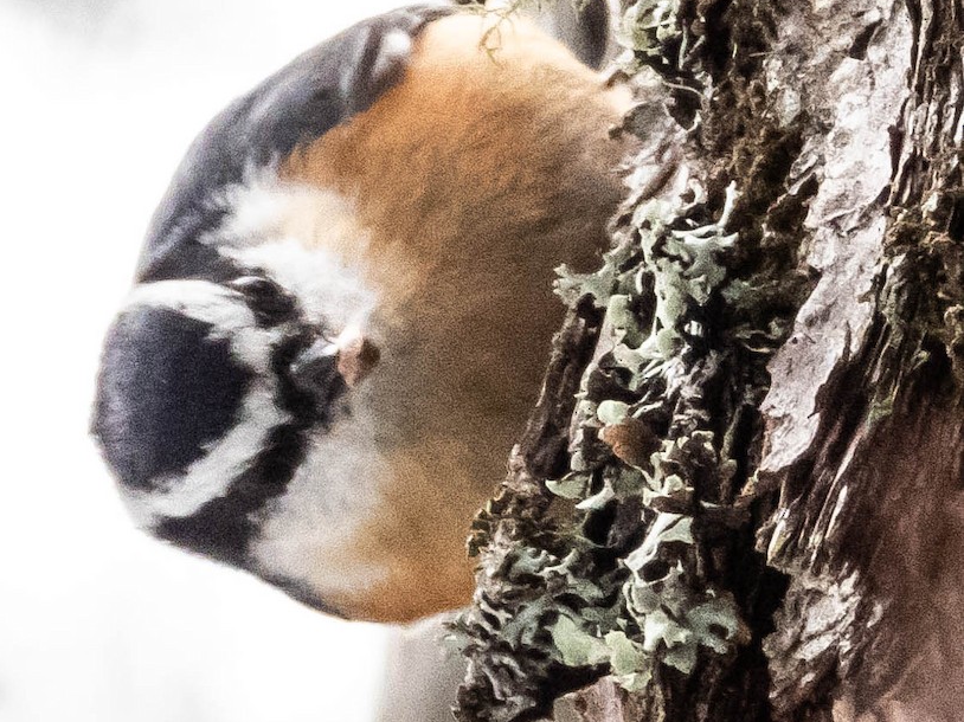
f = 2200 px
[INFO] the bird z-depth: 18.9 cm
